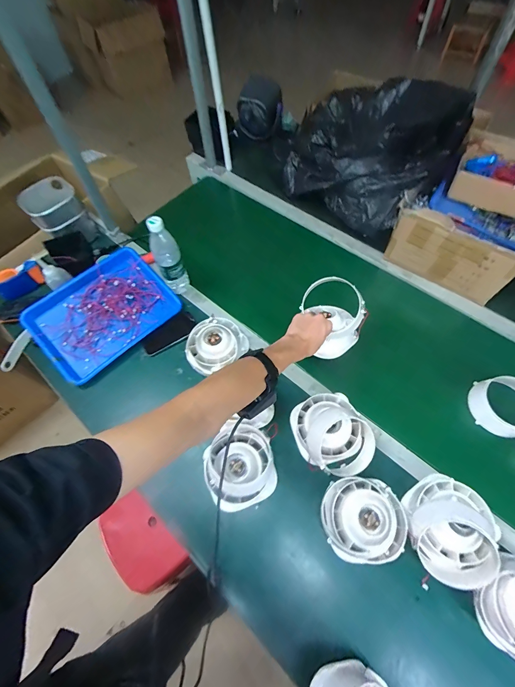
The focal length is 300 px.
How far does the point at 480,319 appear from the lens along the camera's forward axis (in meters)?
0.781

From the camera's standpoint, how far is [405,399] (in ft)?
2.497

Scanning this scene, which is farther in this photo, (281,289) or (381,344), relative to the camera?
(281,289)

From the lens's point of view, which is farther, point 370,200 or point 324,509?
point 370,200

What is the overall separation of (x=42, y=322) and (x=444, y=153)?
1.121 m

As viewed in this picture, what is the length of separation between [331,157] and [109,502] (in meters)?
0.914

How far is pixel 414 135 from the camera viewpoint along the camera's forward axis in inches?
27.95

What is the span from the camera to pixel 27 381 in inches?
43.30

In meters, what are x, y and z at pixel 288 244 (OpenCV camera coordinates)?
(0.103, -0.325, 0.990)

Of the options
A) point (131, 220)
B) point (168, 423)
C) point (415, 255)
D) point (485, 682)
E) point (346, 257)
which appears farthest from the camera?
point (131, 220)

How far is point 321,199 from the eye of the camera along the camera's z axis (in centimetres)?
90.5

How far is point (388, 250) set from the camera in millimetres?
842

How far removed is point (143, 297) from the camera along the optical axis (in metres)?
0.828

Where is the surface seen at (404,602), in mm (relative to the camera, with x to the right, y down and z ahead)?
(255, 450, 527)

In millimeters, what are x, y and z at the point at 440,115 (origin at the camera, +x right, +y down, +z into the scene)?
(461, -574, 764)

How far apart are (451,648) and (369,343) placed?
567mm

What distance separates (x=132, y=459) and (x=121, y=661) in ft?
1.259

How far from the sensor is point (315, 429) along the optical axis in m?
0.592

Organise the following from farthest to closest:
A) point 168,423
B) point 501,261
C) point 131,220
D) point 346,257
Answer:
point 131,220 > point 346,257 > point 501,261 > point 168,423

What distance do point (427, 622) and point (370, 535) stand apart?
16.8 centimetres

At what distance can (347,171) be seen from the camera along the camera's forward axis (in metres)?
0.810

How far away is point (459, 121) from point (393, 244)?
328 mm

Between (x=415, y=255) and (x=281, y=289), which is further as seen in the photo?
(x=281, y=289)
